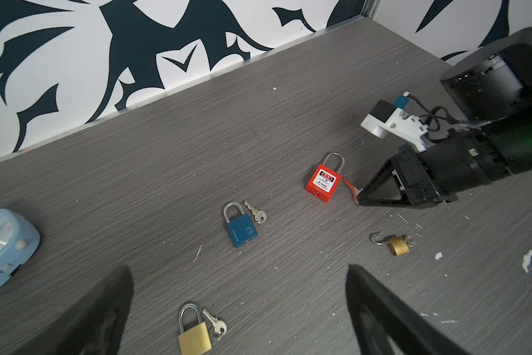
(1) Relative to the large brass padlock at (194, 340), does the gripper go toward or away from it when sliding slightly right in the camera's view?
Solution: away from
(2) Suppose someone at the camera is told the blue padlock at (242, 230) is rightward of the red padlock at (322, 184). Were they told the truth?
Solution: no
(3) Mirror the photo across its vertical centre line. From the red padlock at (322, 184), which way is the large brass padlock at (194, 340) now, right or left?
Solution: right
